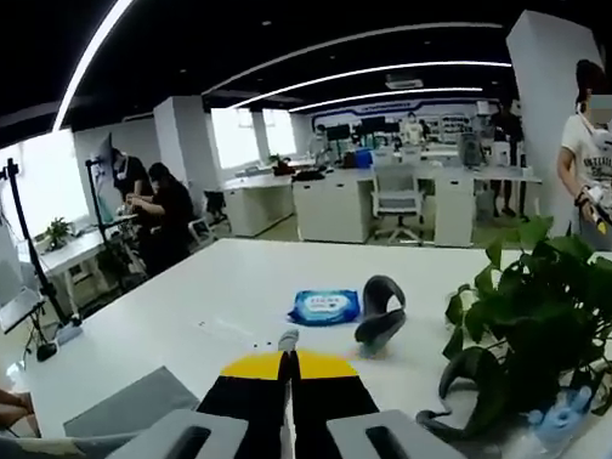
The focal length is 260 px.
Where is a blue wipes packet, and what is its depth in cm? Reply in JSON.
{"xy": [323, 306], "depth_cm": 62.2}
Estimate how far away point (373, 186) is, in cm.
278.5
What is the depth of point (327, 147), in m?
5.671
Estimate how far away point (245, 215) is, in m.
3.478
